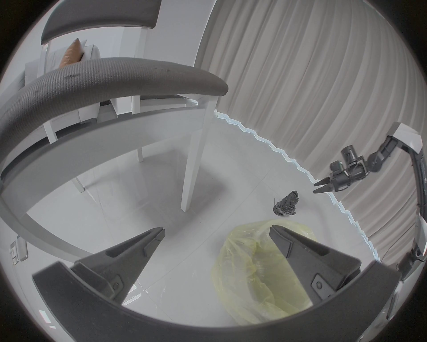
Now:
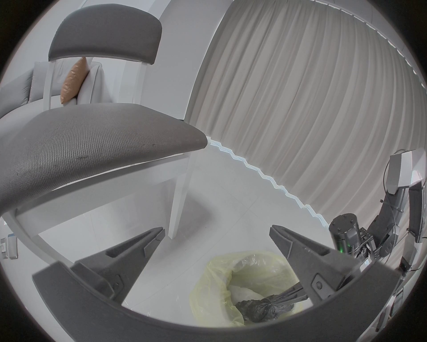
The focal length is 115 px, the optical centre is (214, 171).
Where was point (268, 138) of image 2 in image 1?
[279, 109]
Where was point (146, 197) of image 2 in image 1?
[155, 171]
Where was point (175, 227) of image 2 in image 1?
[188, 199]
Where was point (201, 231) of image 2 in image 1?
[214, 203]
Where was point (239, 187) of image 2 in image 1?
[250, 159]
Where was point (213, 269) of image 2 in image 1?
[237, 241]
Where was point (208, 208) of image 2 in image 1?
[221, 179]
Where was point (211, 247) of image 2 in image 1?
[226, 219]
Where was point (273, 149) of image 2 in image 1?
[285, 120]
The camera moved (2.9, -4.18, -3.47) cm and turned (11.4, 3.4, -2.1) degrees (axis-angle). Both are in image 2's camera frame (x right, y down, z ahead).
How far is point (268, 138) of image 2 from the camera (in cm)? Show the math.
Match in image 1: (279, 109)
Lens distortion: too large to triangulate
Depth by eye ~ 121.1 cm
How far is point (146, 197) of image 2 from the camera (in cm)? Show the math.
Match in image 1: (155, 171)
Lens distortion: too large to triangulate
Depth by eye ~ 55.5 cm
